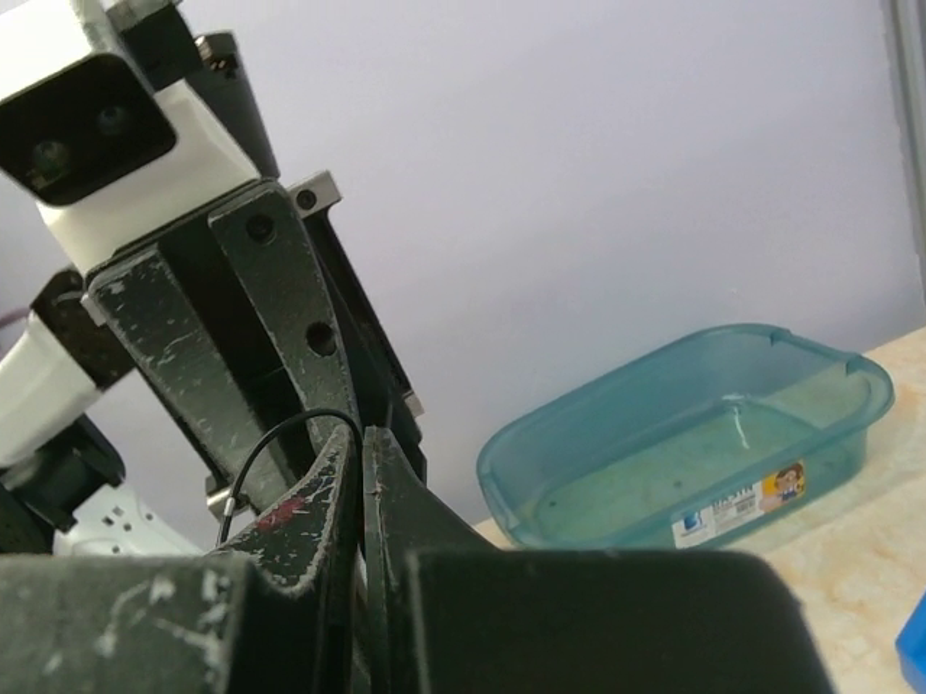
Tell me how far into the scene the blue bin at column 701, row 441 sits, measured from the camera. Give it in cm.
69.6 cm

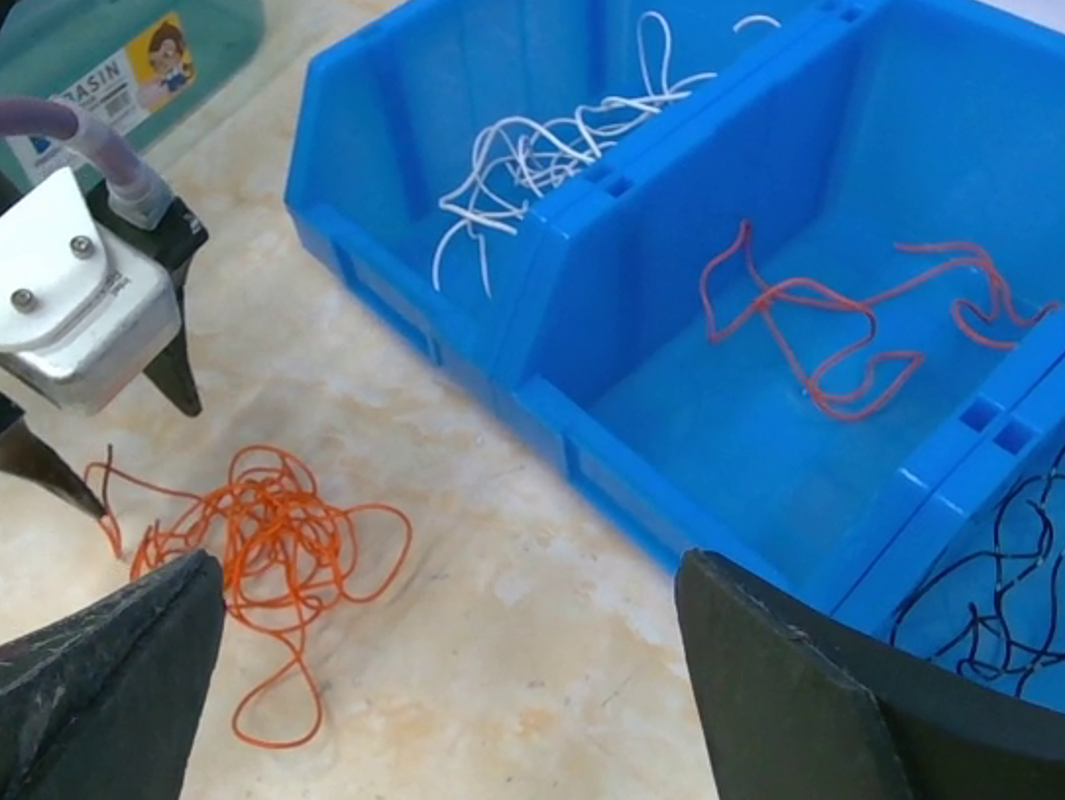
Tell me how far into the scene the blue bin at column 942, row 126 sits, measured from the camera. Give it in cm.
36.5 cm

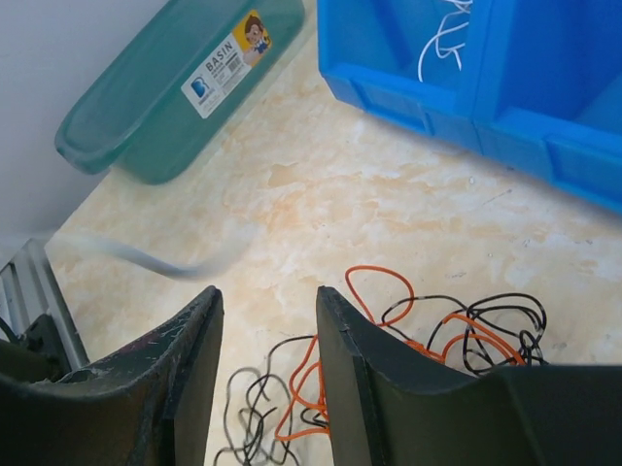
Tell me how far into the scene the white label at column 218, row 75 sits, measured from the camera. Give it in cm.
45.3 cm

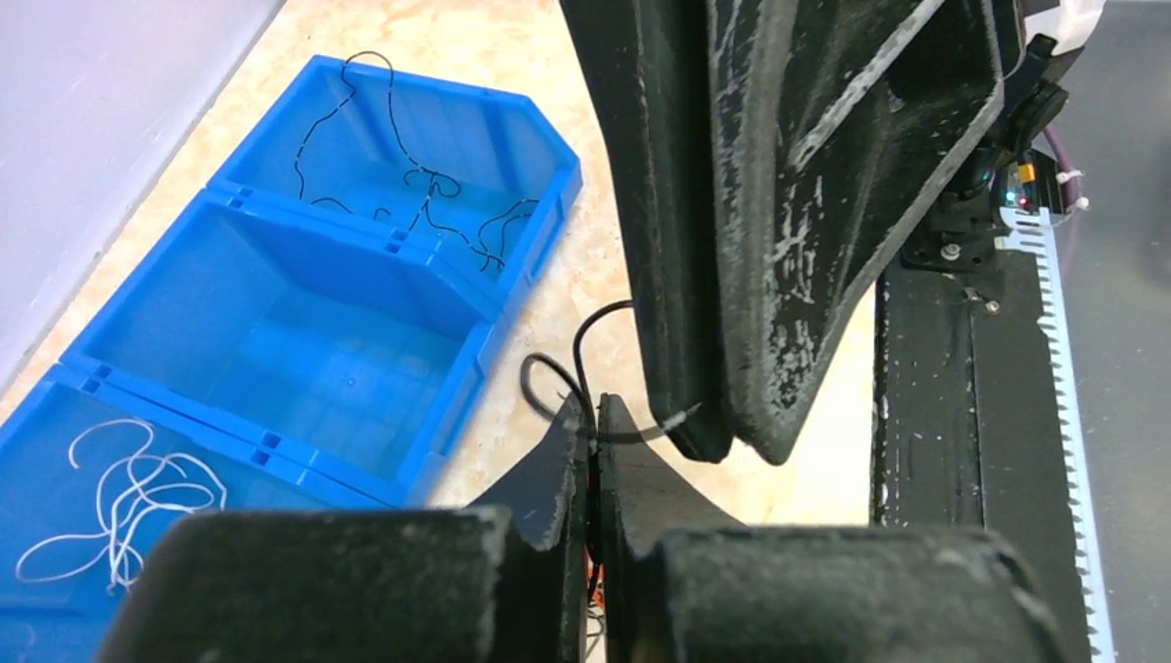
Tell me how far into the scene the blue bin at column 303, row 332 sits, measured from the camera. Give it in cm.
50.4 cm

